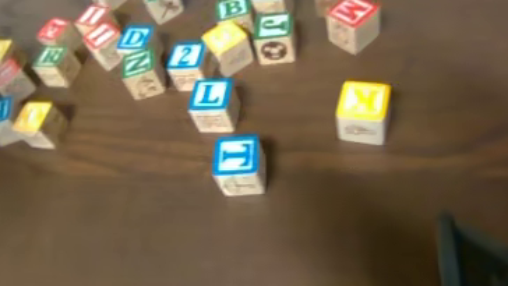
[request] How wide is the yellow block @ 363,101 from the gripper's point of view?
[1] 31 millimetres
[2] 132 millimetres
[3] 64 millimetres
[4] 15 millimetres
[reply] 1
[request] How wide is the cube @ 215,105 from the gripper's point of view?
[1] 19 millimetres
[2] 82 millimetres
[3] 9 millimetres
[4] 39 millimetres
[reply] 4
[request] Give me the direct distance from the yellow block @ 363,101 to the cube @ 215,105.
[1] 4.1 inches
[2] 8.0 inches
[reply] 1
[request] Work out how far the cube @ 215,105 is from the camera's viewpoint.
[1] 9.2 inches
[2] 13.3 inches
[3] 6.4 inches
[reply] 2
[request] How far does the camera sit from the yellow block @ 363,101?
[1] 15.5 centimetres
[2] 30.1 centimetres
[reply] 2
